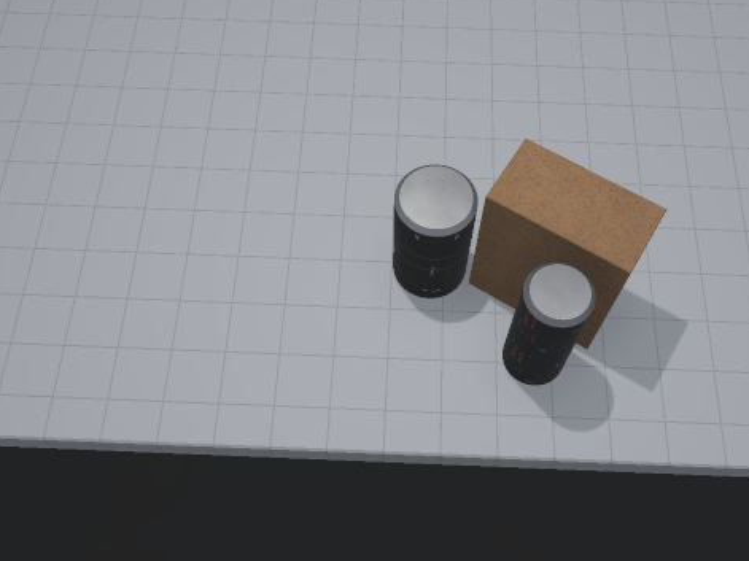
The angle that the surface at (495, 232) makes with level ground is 90 degrees.
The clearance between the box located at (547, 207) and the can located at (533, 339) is 0.6 centimetres.
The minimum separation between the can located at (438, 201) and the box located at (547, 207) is 0.5 centimetres.
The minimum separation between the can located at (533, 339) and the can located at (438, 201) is 6.4 centimetres.
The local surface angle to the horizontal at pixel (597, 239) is 0 degrees.
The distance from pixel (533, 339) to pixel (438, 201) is 13.0 centimetres.
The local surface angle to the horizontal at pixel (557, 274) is 0 degrees.
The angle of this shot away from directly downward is 26 degrees.
